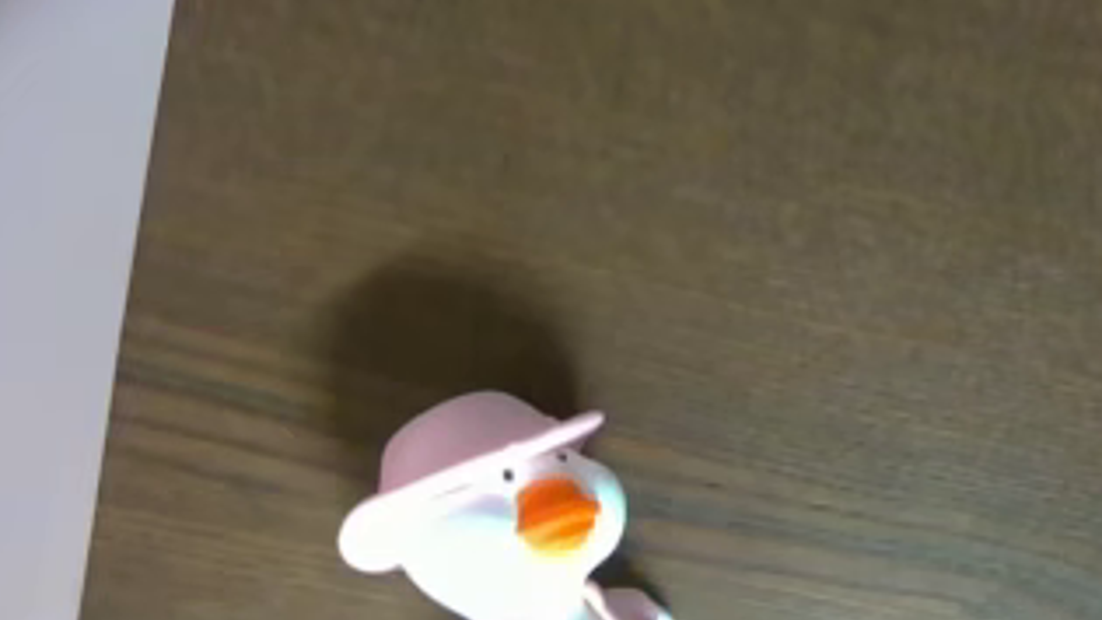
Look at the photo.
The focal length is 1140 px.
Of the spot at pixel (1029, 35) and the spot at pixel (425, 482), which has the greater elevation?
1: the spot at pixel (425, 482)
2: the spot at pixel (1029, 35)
1
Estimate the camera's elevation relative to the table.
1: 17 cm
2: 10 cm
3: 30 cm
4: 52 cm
3
